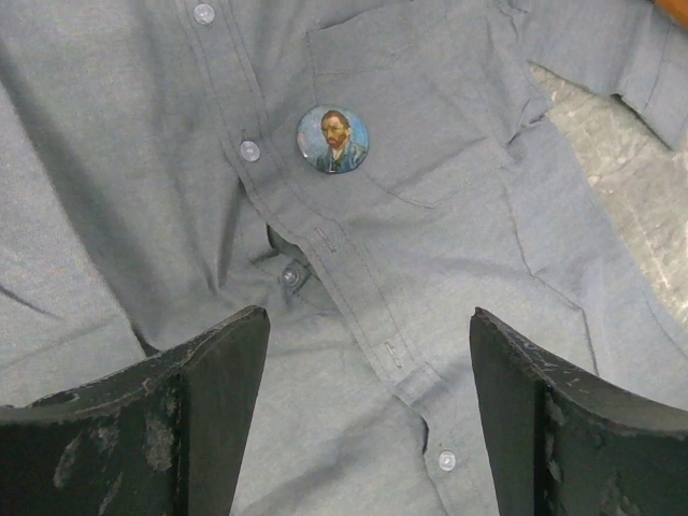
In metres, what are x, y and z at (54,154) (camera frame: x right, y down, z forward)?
(-0.146, -0.053, 0.248)

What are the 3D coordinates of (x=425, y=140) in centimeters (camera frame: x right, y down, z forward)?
(5.4, -7.7, 29.9)

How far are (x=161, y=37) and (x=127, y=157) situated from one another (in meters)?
0.076

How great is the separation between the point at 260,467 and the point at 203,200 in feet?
0.487

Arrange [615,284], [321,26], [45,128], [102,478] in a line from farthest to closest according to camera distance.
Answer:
[615,284] → [321,26] → [45,128] → [102,478]

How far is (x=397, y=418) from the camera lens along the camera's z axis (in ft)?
0.894

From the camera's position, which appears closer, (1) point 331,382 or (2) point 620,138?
(1) point 331,382

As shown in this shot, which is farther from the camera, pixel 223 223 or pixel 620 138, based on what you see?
pixel 620 138

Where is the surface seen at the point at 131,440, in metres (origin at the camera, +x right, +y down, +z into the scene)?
(-0.032, 0.028, 0.073)

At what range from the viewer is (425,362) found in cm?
28.0

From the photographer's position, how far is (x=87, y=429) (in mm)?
63

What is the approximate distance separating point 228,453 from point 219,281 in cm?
15.1

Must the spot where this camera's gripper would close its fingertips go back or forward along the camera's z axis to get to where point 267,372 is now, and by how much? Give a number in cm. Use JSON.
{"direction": "forward", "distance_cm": 11.4}

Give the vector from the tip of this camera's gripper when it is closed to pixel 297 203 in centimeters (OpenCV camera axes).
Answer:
(-3.4, -5.0, 12.6)

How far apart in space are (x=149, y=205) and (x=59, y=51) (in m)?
0.094

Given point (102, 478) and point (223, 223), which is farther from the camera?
point (223, 223)

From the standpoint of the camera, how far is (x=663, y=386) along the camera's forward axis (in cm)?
33.5

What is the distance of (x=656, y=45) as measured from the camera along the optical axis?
0.376 metres

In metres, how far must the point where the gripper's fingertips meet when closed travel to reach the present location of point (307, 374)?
0.132

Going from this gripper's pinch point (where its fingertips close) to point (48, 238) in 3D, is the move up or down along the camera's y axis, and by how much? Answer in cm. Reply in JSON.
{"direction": "up", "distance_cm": 2.7}

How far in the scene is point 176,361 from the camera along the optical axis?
9.9 cm

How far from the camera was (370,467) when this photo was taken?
0.864 feet

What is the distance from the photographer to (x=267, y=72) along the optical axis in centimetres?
27.9

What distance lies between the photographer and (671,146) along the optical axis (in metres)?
0.377

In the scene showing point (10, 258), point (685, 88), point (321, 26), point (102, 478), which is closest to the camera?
point (102, 478)

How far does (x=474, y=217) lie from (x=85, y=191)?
222 mm

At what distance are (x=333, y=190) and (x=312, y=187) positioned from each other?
13mm
